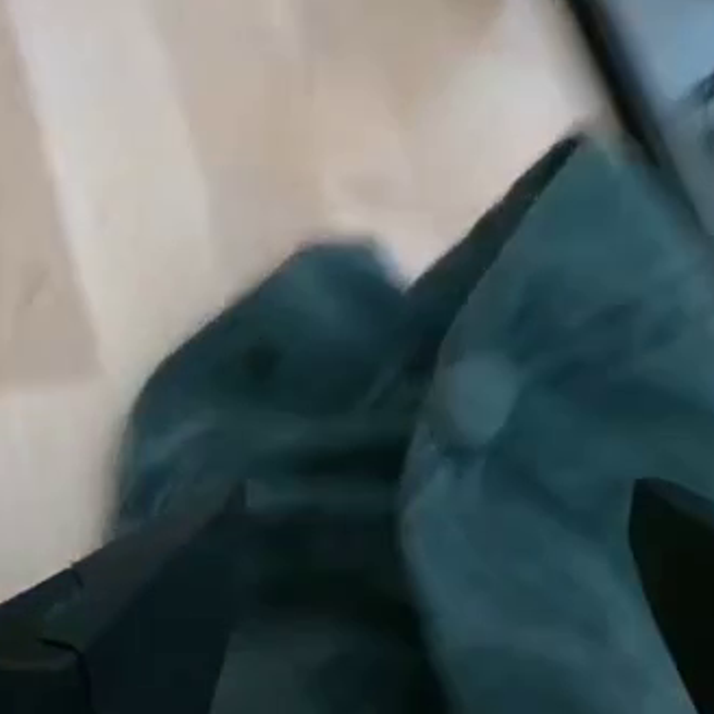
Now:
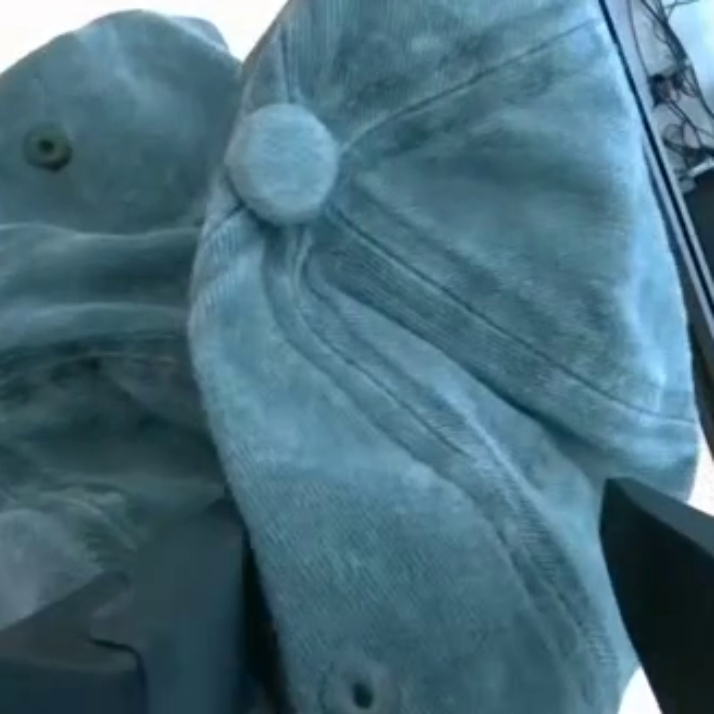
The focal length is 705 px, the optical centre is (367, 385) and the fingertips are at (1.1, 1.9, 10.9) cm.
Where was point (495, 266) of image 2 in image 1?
[631, 470]
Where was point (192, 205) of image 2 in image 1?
[367, 396]
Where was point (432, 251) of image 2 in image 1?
[579, 464]
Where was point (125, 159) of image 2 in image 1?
[315, 357]
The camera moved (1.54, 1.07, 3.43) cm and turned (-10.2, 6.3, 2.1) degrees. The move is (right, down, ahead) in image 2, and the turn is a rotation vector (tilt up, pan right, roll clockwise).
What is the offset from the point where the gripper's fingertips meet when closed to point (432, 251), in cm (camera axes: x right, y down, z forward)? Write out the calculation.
Match in image 1: (579, 464)
Lens distortion: small
Without the rotation = (579, 464) rotated by (10.2, -6.3, -2.1) degrees = (497, 331)
Shift in y = 331 − 251 = 80 px
Pixels from centre = 331 − 385 = -54 px
Depth = (focal length × move down − pixels from centre × move ahead) ÷ shift = (705 × 1.07 − (-54) × 3.43) ÷ 80 = (754.35 − (-185.22)) ÷ 80 = 939.57 ÷ 80 = 11.7 cm
Right of the camera = (x − centre x) × depth ÷ focal length = (432 − 367) × 11.7 ÷ 705 = 1.1 cm
Down from the camera = (y − centre y) × depth ÷ focal length = (251 − 385) × 11.7 ÷ 705 = -2.2 cm
Offset = (right, down, depth) − fingertips = (1.1, -2.2, 11.7) − (1.1, 1.9, 10.9) = (0.0, -4.1, 0.8) cm
Between the fingers? no
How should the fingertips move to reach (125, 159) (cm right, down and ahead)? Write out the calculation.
Match in image 1: (315, 357)
Lens distortion: small
Without the rotation = (315, 357) rotated by (10.2, -6.3, -2.1) degrees = (230, 231)
Shift in x = 230 − 125 = 105 px
Pixels from centre = 230 − 367 = -137 px
Depth = (focal length × move right − pixels from centre × move ahead) ÷ shift = (705 × 1.54 − (-137) × 3.43) ÷ 105 = (1085.7 − (-469.91)) ÷ 105 = 1555.61 ÷ 105 = 14.8 cm
Right of the camera = (x − centre x) × depth ÷ focal length = (125 − 367) × 14.8 ÷ 705 = -5.1 cm
Down from the camera = (y − centre y) × depth ÷ focal length = (159 − 385) × 14.8 ÷ 705 = -4.7 cm
Offset = (right, down, depth) − fingertips = (-5.1, -4.7, 14.8) − (1.1, 1.9, 10.9) = (-6.2, -6.6, 3.9) cm
Between the fingers? no
